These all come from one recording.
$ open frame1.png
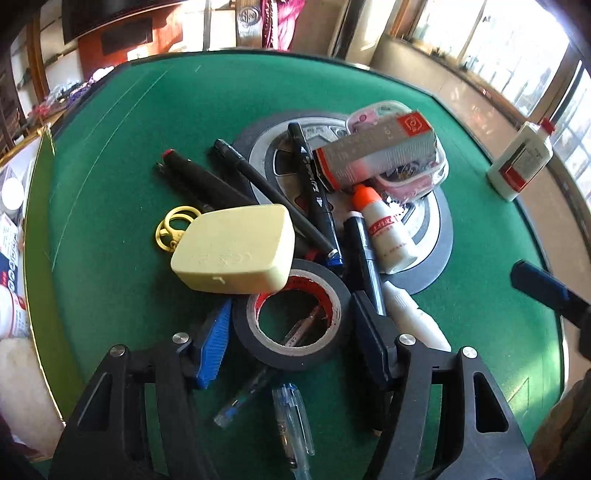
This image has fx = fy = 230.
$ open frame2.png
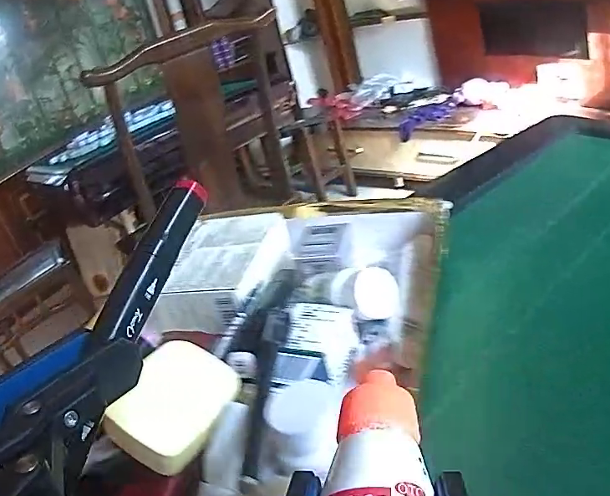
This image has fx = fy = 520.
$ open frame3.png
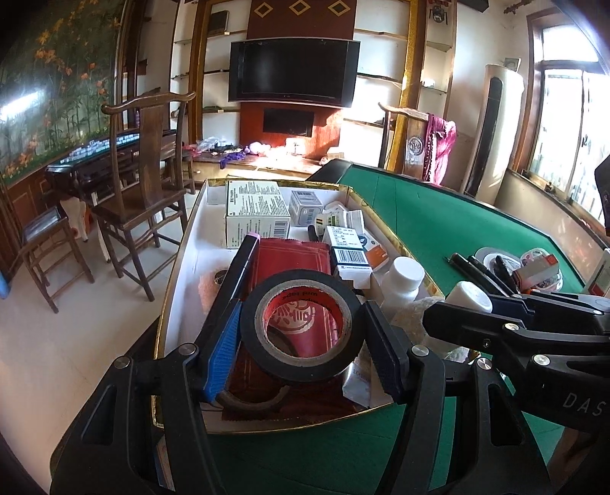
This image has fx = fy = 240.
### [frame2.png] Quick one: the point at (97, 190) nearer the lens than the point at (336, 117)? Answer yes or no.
Yes.

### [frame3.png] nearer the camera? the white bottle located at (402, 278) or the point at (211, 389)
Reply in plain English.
The point at (211, 389) is closest.

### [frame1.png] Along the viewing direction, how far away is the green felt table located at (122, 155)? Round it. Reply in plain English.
Its depth is about 7 inches.

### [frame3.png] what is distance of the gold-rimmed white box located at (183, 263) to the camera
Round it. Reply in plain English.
Roughly 7 inches from the viewpoint.

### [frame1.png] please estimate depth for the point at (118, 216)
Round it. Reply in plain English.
5 inches from the camera.

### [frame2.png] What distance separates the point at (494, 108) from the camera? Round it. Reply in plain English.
Depth: 86 inches.

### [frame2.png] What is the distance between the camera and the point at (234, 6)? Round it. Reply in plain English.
It's about 125 inches away.

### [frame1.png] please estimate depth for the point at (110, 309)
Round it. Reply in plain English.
About 4 inches.

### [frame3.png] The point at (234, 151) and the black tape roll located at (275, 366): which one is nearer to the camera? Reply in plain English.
The black tape roll located at (275, 366), by the look of it.

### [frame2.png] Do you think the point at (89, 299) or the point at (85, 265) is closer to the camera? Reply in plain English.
The point at (89, 299) sits closer.

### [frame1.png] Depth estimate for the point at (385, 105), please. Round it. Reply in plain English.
It's 7 inches away.

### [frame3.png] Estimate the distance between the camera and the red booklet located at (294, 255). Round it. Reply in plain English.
The camera is 8 inches from the red booklet located at (294, 255).

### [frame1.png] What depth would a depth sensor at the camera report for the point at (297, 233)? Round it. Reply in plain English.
6 inches from the camera.

